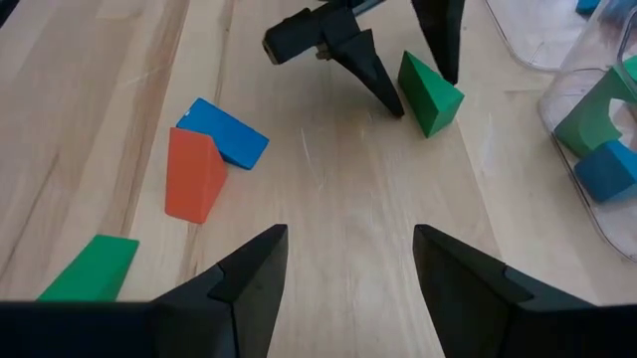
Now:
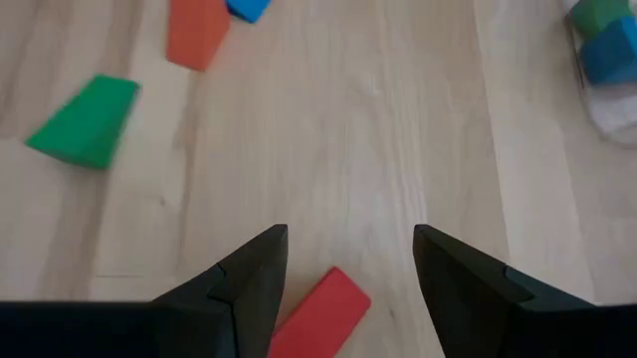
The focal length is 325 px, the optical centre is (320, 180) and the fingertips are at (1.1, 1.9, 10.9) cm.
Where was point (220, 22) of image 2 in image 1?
[217, 172]
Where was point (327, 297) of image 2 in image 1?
out of view
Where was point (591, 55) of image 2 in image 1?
[589, 174]
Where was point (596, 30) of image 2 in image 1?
[587, 149]
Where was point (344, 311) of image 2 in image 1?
out of view
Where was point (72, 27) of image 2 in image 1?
[79, 190]
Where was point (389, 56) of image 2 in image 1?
[386, 190]
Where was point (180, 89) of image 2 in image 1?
[178, 243]
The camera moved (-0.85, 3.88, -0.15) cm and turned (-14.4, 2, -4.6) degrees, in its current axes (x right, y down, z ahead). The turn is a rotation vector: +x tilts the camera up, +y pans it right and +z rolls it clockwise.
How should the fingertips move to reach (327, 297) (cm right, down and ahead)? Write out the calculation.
Same point in image 1: out of view, so can't triangulate
Depth by eye ≈ 16.5 cm
Right of the camera = (x − centre x) × depth ÷ focal length = (327 − 320) × 16.5 ÷ 325 = 0.4 cm
Down from the camera = (y − centre y) × depth ÷ focal length = (297 − 180) × 16.5 ÷ 325 = 5.9 cm
From the fingertips = (right, down, depth) − fingertips = (0.4, 5.9, 16.5) − (1.1, 1.9, 10.9) = (-0.7, 4.0, 5.6) cm
Is that point where the fingertips would close? no
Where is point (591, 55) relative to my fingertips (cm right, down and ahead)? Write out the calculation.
Same point in image 1: (589, 174)
Lens distortion: small
Without the rotation = (589, 174) rotated by (14.4, -2, 4.6) degrees = (580, 113)
Shift in y = 113 − 55 = 58 px
Pixels from centre = 113 − 180 = -67 px
Depth = (focal length × move down − pixels from centre × move ahead) ÷ shift = (325 × 3.88 − (-67) × (-0.15)) ÷ 58 = (1261 − 10.05) ÷ 58 = 1250.95 ÷ 58 = 21.6 cm
Right of the camera ≈ 18.2 cm
Down from the camera ≈ -8.4 cm
From the fingertips = (right, down, depth) − fingertips = (18.2, -8.4, 21.6) − (1.1, 1.9, 10.9) = (17.1, -10.3, 10.7) cm
Is that point where the fingertips would close? no
